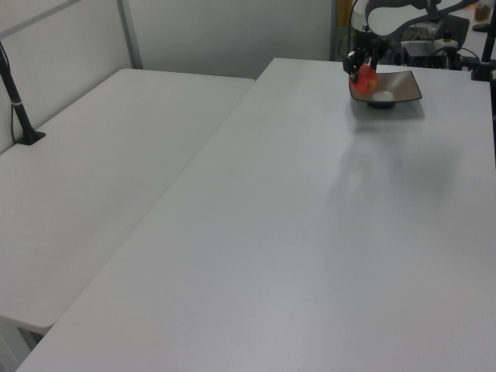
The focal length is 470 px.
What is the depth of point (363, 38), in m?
1.221
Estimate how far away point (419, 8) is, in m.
0.985
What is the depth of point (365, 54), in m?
1.271
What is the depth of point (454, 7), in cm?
95.1
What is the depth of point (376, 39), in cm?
122.5
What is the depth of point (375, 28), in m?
1.061
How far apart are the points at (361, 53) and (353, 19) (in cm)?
10.5
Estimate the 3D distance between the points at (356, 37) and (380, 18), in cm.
20.1
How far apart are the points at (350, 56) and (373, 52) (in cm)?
7.1
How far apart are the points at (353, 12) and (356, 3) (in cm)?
2.7
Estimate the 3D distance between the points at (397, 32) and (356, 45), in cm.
20.8
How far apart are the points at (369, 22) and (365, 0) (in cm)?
10.0
